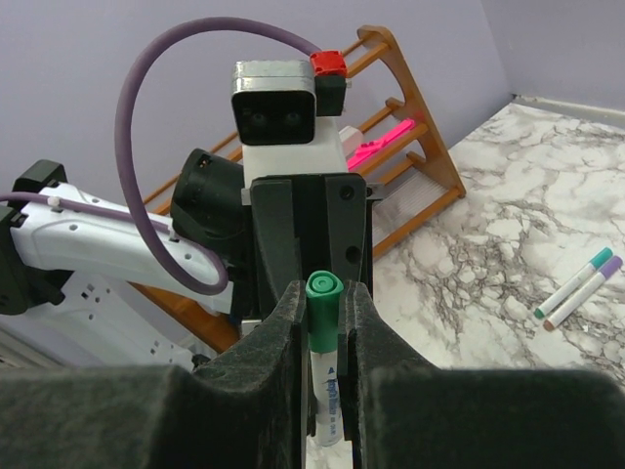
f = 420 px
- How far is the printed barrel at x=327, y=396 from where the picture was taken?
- 0.162 m
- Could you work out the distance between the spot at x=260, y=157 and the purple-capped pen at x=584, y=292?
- 0.423 m
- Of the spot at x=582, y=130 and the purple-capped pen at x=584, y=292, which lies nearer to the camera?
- the purple-capped pen at x=584, y=292
